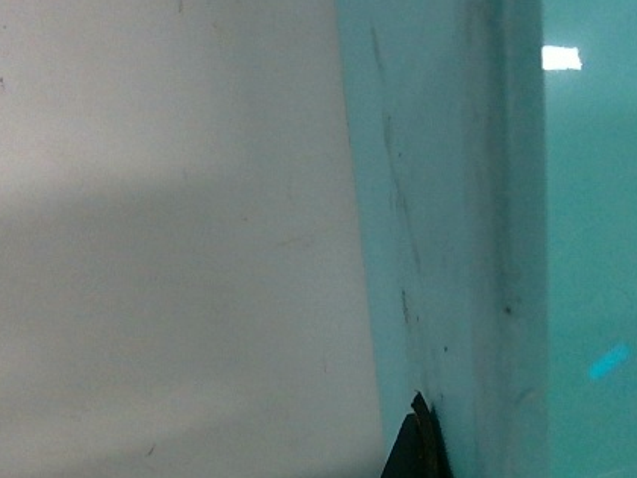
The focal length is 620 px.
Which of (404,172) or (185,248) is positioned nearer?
(404,172)

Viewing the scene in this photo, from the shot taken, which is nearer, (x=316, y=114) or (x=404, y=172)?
(x=404, y=172)

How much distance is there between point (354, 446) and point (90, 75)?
9.4cm

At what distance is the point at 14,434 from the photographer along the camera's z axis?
130mm

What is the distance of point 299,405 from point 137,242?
0.05m

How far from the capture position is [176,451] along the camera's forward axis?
0.13 meters

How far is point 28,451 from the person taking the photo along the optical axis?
0.13 meters

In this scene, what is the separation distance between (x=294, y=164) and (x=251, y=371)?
0.04 metres

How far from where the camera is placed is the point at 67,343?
0.421ft

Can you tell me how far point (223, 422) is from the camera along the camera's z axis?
134mm

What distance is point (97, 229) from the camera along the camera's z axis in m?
0.12

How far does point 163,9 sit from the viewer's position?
0.402 feet

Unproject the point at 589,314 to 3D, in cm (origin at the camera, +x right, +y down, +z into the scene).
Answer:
(6.3, 1.7, 13.5)

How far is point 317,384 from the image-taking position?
13.5 centimetres

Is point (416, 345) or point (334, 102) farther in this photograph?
point (334, 102)

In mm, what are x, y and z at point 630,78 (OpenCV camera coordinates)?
(68, -35, 130)

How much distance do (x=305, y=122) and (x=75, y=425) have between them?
7.9 centimetres

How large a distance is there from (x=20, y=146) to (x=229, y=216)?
4.0 cm

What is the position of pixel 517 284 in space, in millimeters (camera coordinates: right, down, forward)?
(18, 4, 53)

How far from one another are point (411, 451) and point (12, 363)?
87mm

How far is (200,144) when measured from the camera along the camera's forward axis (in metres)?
0.12
